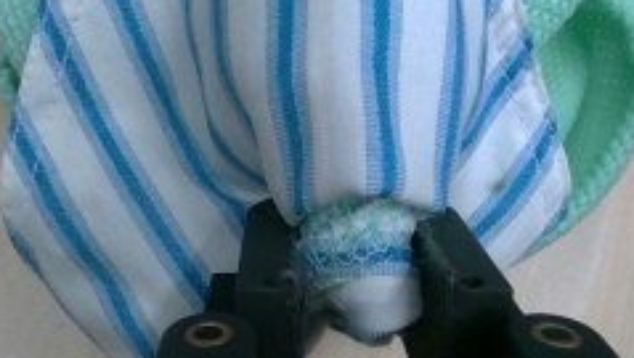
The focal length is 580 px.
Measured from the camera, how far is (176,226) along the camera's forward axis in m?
0.101

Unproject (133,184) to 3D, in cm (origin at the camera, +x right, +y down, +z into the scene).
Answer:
(-3.2, 0.1, 9.8)

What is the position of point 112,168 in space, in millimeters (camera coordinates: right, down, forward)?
(-35, -2, 97)

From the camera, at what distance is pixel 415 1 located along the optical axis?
0.082m

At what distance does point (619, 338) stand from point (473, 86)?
118 millimetres

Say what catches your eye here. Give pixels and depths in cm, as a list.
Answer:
- striped cloth (293,59): 8.2 cm

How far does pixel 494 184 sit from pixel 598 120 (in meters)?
0.046

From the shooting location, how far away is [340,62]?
81 millimetres

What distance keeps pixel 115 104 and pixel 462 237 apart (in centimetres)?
6.1

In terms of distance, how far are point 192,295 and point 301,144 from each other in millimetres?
38

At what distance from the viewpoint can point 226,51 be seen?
0.285 ft

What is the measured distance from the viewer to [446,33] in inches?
3.36

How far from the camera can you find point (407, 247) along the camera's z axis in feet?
0.291

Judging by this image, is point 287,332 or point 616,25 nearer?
point 287,332

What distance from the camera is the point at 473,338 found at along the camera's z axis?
0.076 meters

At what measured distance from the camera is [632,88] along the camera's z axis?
126mm

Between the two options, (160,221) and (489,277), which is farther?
(160,221)

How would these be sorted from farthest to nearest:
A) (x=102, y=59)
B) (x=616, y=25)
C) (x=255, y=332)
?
(x=616, y=25) > (x=102, y=59) > (x=255, y=332)
